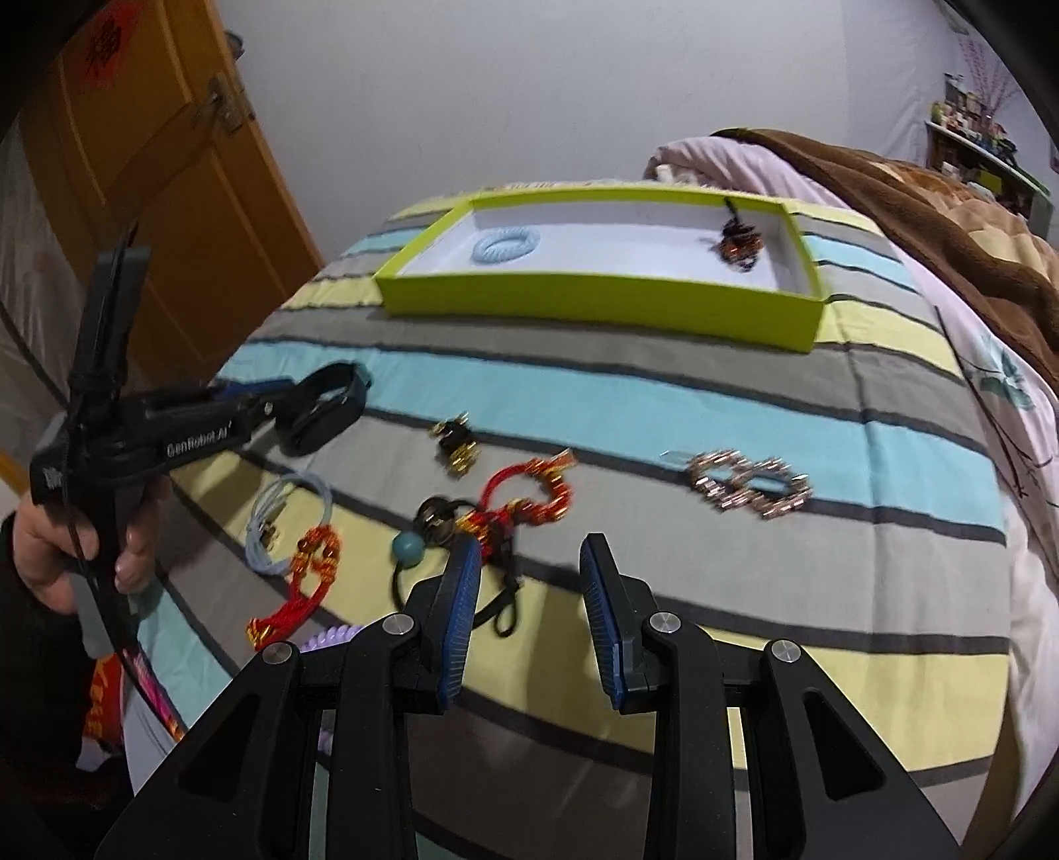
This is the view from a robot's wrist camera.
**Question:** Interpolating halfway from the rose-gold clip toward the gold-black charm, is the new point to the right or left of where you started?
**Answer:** Left.

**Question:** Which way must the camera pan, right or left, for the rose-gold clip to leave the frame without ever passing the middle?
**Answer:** Left.

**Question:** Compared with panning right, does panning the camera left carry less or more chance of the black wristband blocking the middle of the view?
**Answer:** More.

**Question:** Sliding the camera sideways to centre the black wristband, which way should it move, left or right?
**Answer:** Left.

